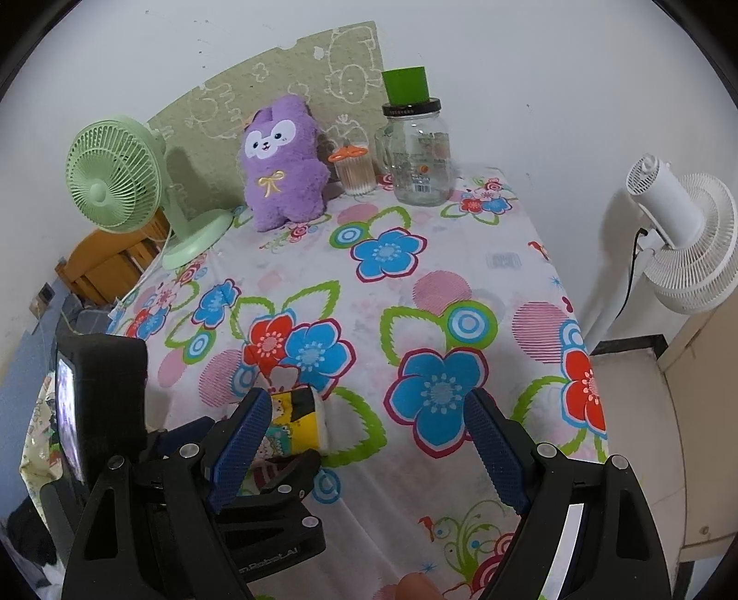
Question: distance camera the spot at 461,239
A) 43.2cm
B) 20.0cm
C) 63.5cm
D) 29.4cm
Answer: D

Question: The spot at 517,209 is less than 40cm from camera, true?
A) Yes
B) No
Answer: A

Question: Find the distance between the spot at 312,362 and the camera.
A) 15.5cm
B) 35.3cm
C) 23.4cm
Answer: C

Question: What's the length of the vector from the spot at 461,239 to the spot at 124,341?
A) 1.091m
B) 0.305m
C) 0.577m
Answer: B

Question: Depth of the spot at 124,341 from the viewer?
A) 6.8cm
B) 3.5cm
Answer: A

